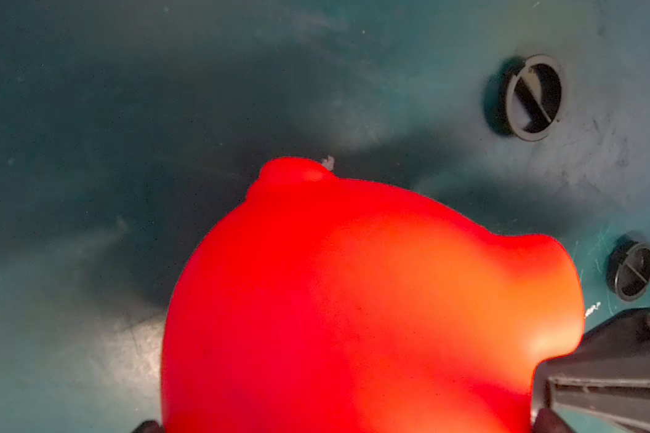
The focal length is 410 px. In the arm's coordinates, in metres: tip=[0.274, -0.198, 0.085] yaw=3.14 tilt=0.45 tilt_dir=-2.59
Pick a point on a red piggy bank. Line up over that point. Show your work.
Red piggy bank: pixel (364, 325)
Going straight down, the gripper lands at: (345, 403)
Offset right in the image ≈ 0.003 m
Offset up in the image ≈ 0.021 m
Image right, in the arm's axes = (cos(yaw), sin(yaw)) = (cos(3.14), sin(3.14)) = (-1.000, 0.002)
Image up, in the arm's axes = (-sin(yaw), cos(yaw)) = (-0.002, -1.000)
Move = offset right × image right + offset up × image up = 0.003 × (-1.000, 0.002) + 0.021 × (-0.002, -1.000) = (-0.003, -0.021) m
New position = tip + move = (0.274, -0.198) + (-0.003, -0.021) = (0.271, -0.219) m
Distance to move = √((-0.003)² + (-0.021)²) = 0.021 m
Lined up to begin with (within 0.02 m)? 0.021 ≥ 0.02, so no
